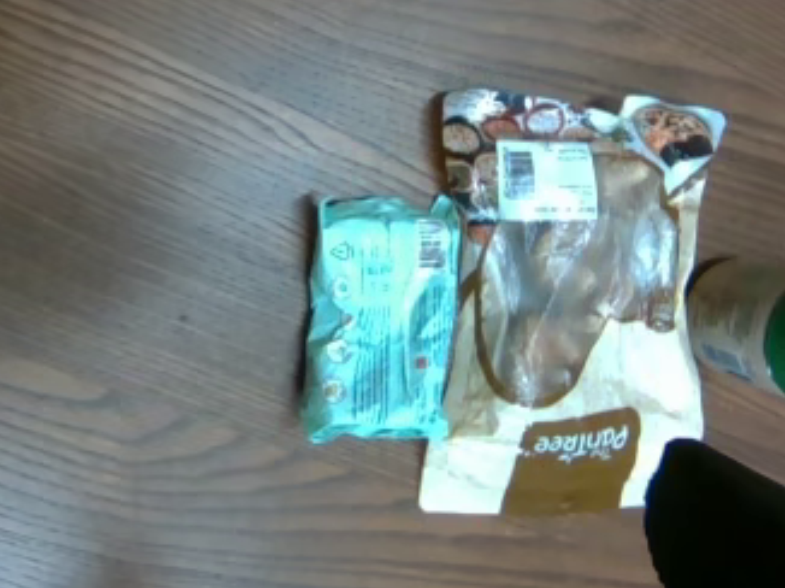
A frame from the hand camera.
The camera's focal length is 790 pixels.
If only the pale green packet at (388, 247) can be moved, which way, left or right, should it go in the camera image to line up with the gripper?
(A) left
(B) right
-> (A) left
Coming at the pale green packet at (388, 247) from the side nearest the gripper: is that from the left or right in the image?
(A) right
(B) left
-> (B) left
